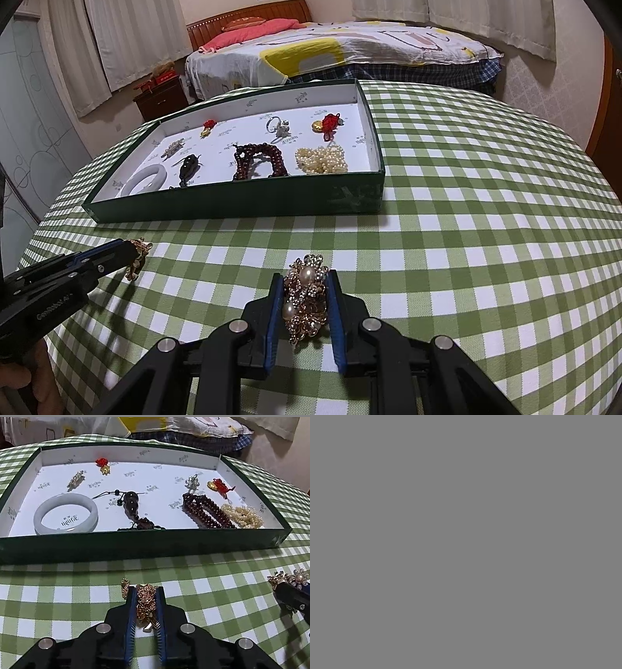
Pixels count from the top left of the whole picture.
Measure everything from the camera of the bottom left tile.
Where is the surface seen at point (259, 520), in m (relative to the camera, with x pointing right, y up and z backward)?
(0.133, 0.029, -0.212)

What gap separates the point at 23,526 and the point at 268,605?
26.1 centimetres

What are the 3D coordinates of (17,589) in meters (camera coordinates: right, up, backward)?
(-0.109, -0.037, -0.117)

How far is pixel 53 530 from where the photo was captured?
158mm

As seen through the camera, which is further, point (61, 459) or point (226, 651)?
point (61, 459)

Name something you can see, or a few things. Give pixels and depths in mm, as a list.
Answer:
- gold brooch [146,605]: 123 mm
- box [134,550]: 152 mm

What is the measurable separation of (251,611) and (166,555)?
95 millimetres

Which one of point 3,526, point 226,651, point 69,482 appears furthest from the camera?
point 69,482

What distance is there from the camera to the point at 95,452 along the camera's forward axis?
266 mm

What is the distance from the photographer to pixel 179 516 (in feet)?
0.698

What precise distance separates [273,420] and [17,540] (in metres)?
1.742

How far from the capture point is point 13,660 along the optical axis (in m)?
0.081

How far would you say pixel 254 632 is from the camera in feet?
0.426

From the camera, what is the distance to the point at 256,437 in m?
1.283

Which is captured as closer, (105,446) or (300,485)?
(105,446)

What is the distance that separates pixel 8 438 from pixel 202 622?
1902mm

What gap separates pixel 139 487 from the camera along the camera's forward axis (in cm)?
23.9

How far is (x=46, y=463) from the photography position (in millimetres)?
252
